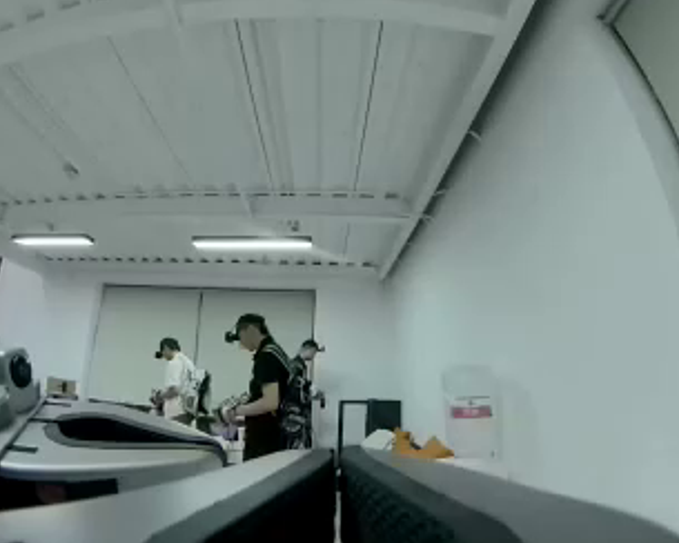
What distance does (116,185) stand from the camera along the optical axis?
9.590ft

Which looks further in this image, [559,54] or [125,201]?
[125,201]

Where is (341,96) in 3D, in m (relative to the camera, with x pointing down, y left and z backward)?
(-1.107, -0.016, -2.003)

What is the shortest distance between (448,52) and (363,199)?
1.628m

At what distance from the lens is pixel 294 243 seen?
10.760 feet

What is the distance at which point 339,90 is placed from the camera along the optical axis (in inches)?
76.81

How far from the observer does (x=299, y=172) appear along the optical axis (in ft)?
9.107

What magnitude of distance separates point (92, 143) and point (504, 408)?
3469mm

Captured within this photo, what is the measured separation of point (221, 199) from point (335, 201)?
3.592 feet

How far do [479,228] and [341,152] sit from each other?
1183mm

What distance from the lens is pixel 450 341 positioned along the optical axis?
246.0 cm

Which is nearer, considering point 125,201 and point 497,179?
point 497,179

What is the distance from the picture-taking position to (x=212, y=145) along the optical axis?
96.12 inches

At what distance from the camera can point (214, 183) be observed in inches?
115.90

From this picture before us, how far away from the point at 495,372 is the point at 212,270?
419.9 centimetres

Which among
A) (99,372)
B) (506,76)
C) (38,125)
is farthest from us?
(99,372)

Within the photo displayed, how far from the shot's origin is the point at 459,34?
1519 millimetres

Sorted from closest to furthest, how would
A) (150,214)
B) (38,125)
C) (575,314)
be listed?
(575,314) < (38,125) < (150,214)

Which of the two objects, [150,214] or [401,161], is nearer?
[401,161]

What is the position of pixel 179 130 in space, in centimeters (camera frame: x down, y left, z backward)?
(-105.9, 118.4, -226.4)

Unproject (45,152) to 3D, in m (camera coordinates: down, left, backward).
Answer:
(-1.088, 2.606, -2.342)

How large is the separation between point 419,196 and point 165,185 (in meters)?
2.341

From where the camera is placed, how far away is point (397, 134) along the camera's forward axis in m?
2.310
